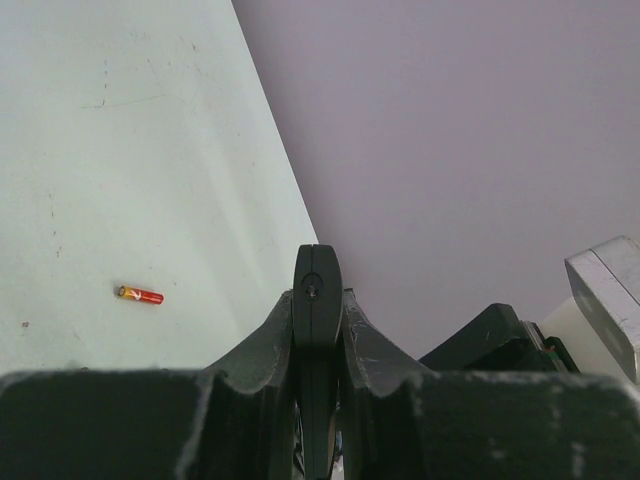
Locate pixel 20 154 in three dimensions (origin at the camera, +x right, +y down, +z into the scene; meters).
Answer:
(-0.224, -0.066, 0.286)

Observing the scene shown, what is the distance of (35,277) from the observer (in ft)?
0.912

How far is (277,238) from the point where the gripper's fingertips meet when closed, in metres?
0.475

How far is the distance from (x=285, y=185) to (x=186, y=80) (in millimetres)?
248

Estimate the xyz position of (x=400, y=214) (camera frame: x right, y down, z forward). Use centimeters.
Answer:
(15.2, -5.6, 77.1)

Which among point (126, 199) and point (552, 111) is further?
point (552, 111)

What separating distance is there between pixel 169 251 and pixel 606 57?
26.44 inches

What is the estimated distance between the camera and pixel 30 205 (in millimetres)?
285

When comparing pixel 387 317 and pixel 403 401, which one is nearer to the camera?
pixel 403 401

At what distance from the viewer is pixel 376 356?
0.086 metres

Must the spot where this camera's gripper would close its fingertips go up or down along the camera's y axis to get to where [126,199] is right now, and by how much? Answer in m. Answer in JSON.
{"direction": "up", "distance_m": 0.059}

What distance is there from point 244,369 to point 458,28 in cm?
70.4

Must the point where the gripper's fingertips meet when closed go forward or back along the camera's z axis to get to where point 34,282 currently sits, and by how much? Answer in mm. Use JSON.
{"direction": "forward", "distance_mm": 127}

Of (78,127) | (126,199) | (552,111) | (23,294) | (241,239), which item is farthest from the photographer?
(552,111)

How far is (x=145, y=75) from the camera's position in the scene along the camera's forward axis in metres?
0.423

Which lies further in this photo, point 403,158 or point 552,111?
point 403,158

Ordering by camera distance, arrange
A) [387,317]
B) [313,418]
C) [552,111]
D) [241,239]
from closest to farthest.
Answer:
[313,418] < [241,239] < [552,111] < [387,317]

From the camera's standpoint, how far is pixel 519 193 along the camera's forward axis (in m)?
0.687

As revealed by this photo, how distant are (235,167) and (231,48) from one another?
21.2 cm

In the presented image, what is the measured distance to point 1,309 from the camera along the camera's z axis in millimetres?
254

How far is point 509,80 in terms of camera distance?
2.065ft

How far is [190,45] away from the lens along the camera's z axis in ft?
1.679

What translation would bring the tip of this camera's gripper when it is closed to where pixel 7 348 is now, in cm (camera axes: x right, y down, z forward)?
(-20.5, 5.1, 10.4)

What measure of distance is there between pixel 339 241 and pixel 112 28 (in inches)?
21.59

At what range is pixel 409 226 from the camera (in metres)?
0.774

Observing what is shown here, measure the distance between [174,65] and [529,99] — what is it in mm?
540

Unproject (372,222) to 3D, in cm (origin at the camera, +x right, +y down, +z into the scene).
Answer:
(10.0, -4.2, 79.5)
